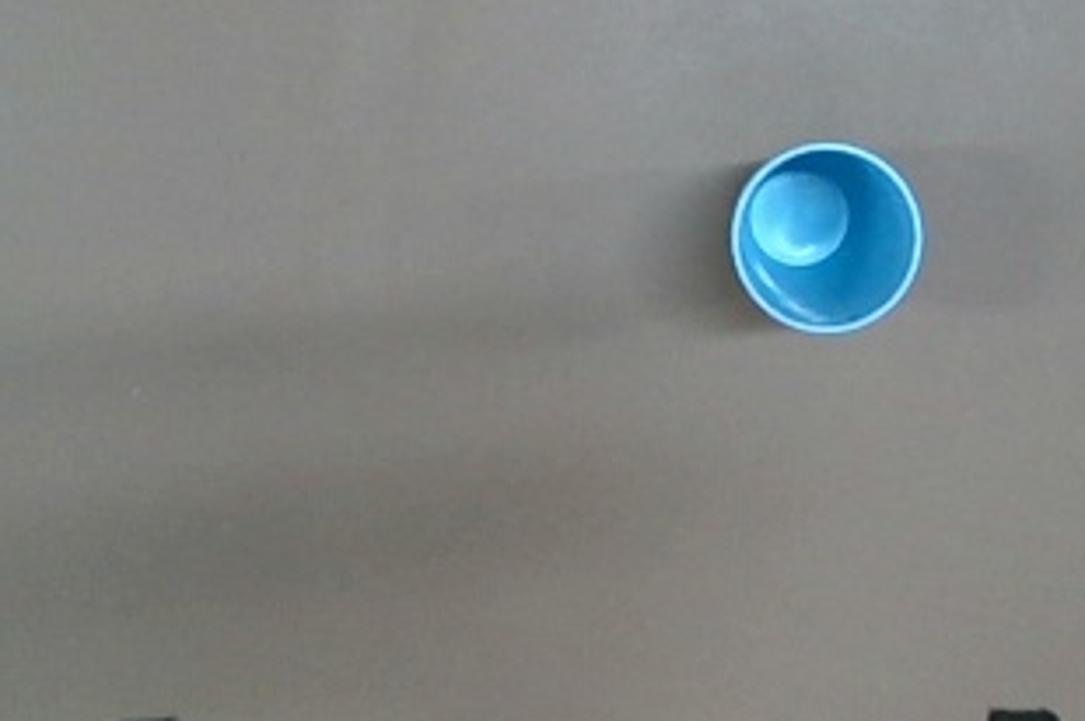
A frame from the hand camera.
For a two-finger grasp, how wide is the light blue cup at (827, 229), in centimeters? 9.1
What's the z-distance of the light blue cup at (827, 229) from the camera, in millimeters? 658
